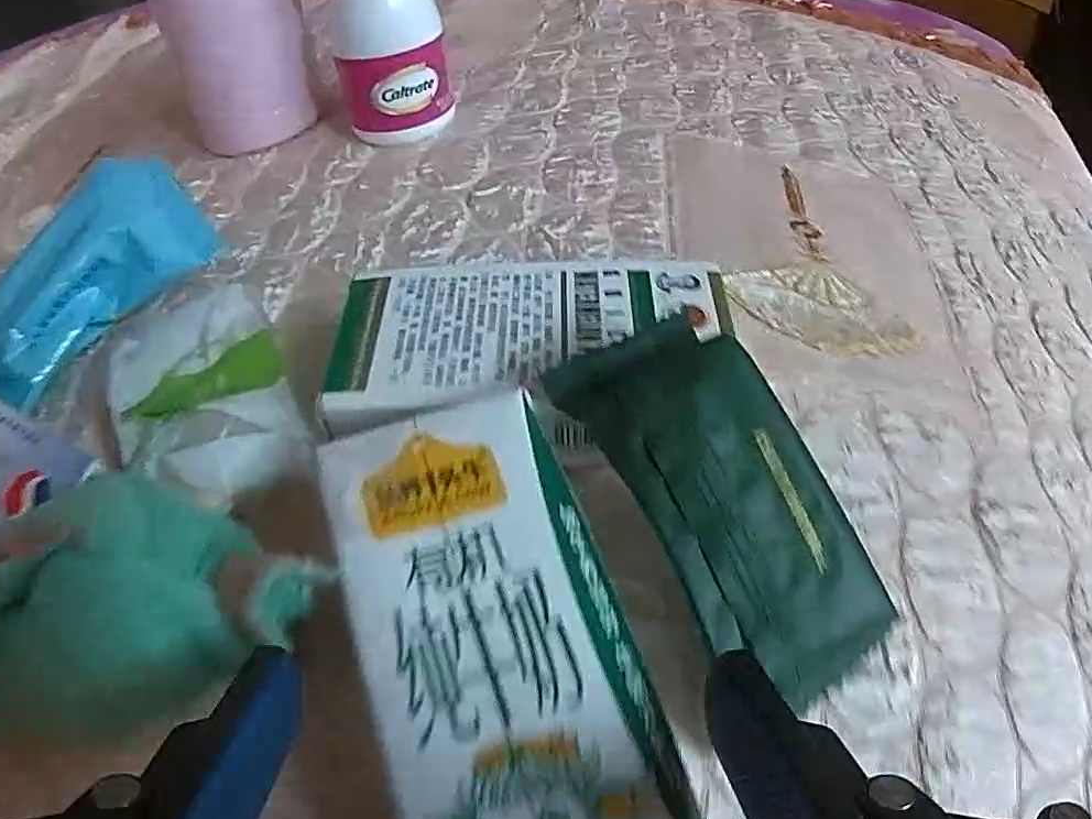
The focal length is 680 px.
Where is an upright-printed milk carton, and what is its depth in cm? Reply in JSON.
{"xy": [519, 689], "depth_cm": 10.8}
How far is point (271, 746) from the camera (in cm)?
9.6
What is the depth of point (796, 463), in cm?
12.6
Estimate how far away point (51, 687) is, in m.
0.115
